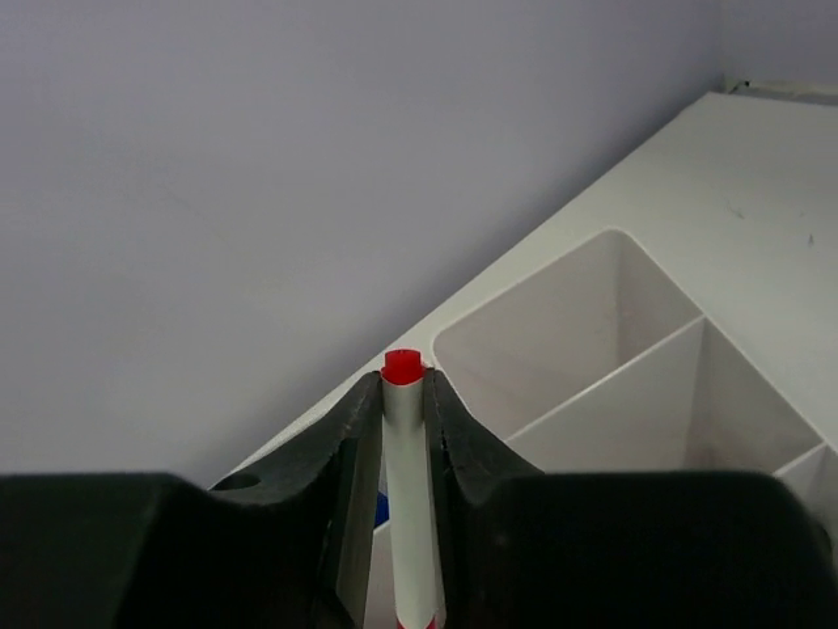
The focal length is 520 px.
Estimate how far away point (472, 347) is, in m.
0.216
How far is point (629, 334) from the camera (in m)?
0.235
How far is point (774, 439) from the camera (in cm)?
18.3
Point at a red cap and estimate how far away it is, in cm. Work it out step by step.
Pixel: (402, 370)
Edge pixels: (384, 366), (423, 366)
Size in the image = 423 − 384 = 39 px
Actual size ≈ 1.1 cm
Distance from the camera = focal length × actual size ÷ size in the image = 520 × 1.1 ÷ 39 = 14.7 cm
